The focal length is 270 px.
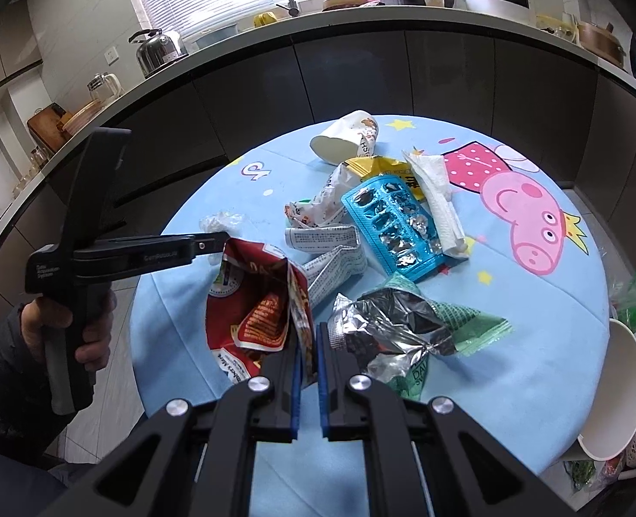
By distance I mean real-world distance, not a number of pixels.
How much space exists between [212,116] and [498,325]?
940 millimetres

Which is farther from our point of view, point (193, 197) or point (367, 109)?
point (367, 109)

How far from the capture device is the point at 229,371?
5.13 inches

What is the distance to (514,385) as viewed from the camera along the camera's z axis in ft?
0.425

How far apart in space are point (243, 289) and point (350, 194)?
0.141m

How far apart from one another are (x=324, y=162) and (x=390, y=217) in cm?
17.6

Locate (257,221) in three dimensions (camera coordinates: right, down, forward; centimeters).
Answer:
(-7.1, -4.3, 30.1)

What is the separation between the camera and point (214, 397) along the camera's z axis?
6.84 inches

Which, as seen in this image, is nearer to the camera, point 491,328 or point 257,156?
point 491,328

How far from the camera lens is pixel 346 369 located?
0.298 ft

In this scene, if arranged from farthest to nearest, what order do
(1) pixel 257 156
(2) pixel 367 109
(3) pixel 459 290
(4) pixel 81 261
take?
(2) pixel 367 109 > (1) pixel 257 156 > (3) pixel 459 290 > (4) pixel 81 261

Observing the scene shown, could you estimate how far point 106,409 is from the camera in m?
0.741

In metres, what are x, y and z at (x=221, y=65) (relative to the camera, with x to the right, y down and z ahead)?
(-0.293, -0.603, 0.622)

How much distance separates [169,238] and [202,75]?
0.788 m

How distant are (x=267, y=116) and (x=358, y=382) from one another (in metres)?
0.882

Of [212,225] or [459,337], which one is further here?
[212,225]

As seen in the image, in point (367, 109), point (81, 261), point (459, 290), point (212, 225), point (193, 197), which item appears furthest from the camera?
point (367, 109)

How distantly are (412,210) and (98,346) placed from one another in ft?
0.923

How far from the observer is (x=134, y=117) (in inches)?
27.47

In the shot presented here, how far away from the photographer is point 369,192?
22.9 cm

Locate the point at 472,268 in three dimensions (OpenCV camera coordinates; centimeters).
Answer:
(13.2, 0.7, 19.9)

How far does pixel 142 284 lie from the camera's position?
0.277m

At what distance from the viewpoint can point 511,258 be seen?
0.193 m
